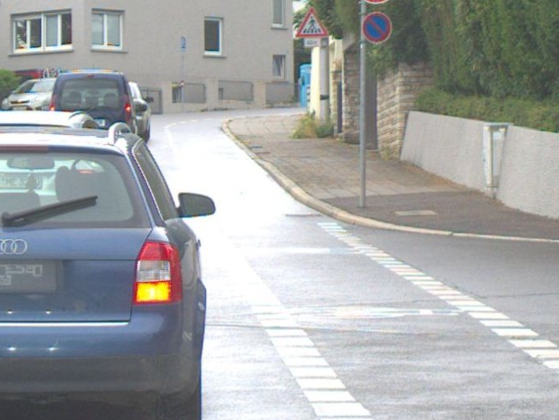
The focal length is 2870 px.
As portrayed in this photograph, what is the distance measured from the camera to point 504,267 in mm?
28411

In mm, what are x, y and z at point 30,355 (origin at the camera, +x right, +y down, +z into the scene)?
(-1022, 592, 11783)

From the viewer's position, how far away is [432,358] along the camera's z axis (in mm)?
18139

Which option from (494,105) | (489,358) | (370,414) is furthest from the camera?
(494,105)

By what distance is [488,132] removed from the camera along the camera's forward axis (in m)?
44.1

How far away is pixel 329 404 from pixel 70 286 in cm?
373

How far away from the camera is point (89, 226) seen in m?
12.1

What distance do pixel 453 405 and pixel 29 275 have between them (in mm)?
4110

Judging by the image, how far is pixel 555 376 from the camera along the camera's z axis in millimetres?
16914

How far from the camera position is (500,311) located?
2171 cm

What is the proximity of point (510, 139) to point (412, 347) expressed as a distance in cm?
2080

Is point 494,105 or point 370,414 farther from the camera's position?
point 494,105

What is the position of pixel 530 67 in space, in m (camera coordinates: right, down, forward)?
(3.74, -2.11, 43.10)

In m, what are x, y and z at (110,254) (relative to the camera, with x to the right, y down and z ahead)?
(-0.71, 0.19, 11.94)

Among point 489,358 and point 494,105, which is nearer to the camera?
point 489,358

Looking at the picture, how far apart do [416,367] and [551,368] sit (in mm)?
813

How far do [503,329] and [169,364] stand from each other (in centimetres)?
853

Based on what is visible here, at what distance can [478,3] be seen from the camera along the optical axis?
153 feet

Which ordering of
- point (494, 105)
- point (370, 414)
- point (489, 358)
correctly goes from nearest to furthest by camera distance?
point (370, 414) → point (489, 358) → point (494, 105)

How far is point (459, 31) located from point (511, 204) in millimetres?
12156

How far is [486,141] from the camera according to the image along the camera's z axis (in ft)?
146

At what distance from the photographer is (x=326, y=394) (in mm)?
15760
